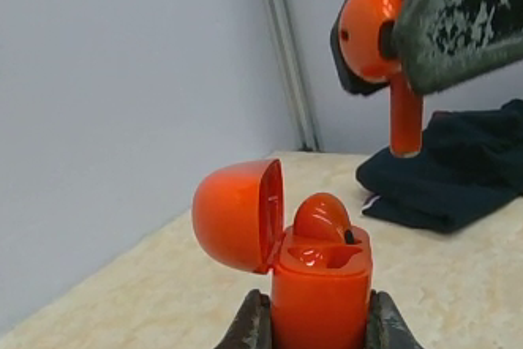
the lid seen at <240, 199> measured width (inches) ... 0.7
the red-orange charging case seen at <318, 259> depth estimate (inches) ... 4.7
